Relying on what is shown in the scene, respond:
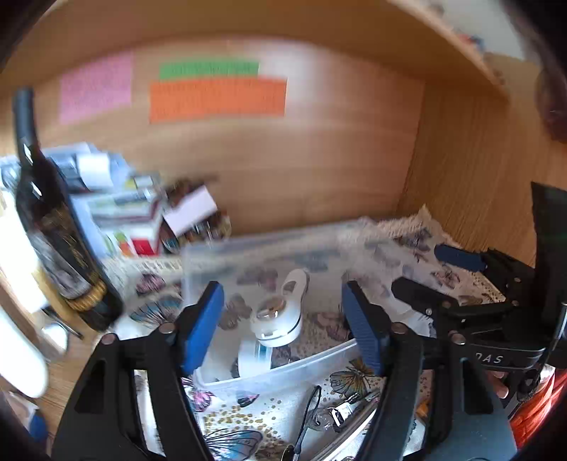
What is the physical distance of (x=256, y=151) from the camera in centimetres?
33.1

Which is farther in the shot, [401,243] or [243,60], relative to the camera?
[401,243]

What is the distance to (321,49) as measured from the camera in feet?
0.838

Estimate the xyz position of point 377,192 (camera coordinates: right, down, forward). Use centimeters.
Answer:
(21.0, -8.3, 45.3)

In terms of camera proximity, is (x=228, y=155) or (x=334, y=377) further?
(x=228, y=155)

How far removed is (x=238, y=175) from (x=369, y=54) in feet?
1.009

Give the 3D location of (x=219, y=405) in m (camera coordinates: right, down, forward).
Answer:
(-0.059, 0.163, 0.146)

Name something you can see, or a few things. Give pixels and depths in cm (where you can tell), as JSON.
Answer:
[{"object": "white round gadget", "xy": [278, 319], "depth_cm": 19.8}, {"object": "dark wine bottle", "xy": [57, 241]}, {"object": "clear plastic bin", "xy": [279, 372]}, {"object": "white plug", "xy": [253, 358]}]

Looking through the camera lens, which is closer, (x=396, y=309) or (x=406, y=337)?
(x=406, y=337)

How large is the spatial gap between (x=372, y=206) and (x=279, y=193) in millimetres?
229

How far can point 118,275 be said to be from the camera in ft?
0.745

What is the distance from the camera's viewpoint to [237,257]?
30.7 cm

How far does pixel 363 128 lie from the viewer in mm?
360

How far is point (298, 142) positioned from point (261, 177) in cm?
8.5

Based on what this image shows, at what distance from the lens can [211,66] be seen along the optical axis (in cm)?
23.2

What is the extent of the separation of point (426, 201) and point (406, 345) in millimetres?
447

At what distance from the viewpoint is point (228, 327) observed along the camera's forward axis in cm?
22.3

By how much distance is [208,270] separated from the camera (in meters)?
0.285
